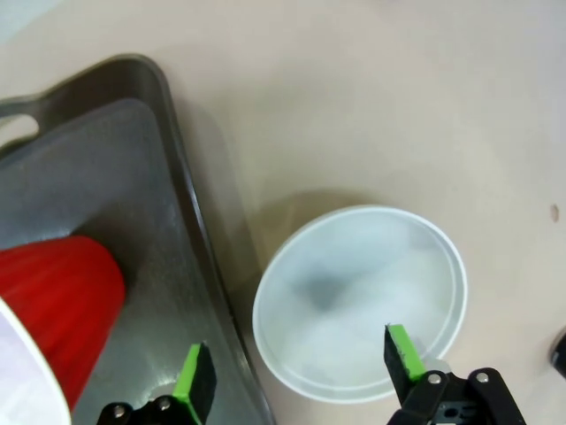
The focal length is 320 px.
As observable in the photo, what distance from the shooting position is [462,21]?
159 mm

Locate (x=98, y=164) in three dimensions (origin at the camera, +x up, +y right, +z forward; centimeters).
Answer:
(3.2, -10.4, 16.6)

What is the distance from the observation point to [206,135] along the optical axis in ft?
0.55

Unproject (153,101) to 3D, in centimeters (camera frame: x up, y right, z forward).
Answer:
(6.3, -6.6, 15.5)

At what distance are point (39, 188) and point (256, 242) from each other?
0.14m

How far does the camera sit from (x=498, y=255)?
204 mm

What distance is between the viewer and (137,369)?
201mm

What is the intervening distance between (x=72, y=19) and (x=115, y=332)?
0.21m

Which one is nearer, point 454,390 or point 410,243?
point 454,390

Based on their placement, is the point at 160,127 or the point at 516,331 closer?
the point at 160,127

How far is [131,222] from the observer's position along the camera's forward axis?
0.18 meters

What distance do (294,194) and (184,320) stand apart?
106 mm

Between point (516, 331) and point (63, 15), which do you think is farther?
point (516, 331)

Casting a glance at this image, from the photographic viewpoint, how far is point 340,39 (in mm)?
158

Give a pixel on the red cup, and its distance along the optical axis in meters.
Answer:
(54, 302), 0.109 meters

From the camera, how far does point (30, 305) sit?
0.307 feet

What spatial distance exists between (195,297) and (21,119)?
165 millimetres

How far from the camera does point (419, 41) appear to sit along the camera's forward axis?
160 mm

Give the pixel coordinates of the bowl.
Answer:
(358, 297)
